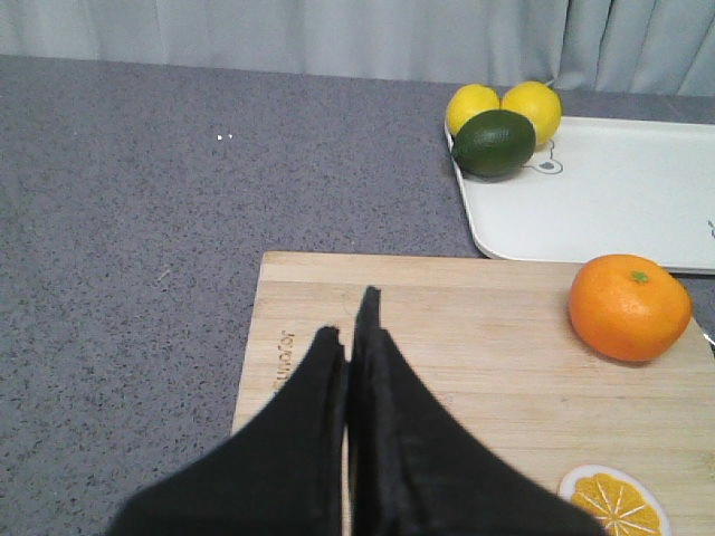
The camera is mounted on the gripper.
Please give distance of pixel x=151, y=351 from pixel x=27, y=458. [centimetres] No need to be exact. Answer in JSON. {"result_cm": 9}
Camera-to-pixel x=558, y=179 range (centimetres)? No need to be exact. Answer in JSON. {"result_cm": 57}
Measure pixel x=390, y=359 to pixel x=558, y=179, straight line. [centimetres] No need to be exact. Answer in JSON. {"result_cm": 52}
